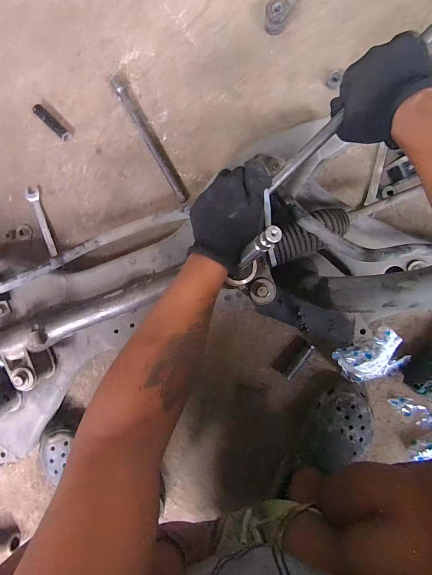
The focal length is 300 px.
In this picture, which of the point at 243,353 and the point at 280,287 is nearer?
the point at 280,287

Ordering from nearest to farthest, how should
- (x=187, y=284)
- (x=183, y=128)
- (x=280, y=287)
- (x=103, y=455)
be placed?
1. (x=103, y=455)
2. (x=187, y=284)
3. (x=280, y=287)
4. (x=183, y=128)

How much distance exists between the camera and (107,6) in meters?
0.537

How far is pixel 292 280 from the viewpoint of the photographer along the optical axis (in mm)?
493

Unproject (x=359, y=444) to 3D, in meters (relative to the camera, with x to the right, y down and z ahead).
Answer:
(0.246, 0.270, 0.515)

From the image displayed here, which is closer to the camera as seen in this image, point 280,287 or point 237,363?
point 280,287

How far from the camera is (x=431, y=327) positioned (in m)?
0.543

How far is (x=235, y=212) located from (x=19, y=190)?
459 mm

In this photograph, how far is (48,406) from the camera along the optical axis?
1.729 feet

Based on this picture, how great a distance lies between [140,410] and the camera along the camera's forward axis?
25.4 centimetres

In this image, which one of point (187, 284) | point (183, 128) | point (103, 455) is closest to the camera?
point (103, 455)

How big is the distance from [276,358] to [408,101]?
16.76 inches

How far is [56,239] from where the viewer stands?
57.2 centimetres

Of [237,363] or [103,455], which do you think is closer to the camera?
[103,455]

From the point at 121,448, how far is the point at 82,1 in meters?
0.727

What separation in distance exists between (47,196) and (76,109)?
0.551 ft

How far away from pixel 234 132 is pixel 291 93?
11.9 centimetres

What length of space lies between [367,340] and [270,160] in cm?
33.2

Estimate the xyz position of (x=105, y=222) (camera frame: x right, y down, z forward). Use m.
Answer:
(-0.210, -0.123, 0.570)

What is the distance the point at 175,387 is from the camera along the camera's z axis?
0.280 meters

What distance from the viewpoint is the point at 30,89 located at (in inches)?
21.76

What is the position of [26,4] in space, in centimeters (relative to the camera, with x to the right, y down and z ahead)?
(-34.2, -51.0, 54.1)

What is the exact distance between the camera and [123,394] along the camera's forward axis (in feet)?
0.838
